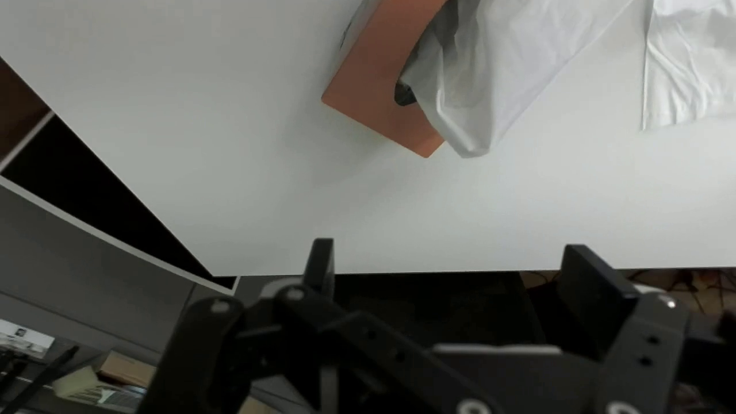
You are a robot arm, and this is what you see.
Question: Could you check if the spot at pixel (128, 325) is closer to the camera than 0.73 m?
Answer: no

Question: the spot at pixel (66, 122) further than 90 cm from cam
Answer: no

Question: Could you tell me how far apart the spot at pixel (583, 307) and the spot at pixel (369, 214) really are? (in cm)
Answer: 56.5 cm

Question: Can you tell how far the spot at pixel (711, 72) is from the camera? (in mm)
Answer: 434 mm

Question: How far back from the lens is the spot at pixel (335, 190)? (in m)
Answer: 0.663 m

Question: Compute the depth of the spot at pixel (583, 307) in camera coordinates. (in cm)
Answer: 14.3 cm

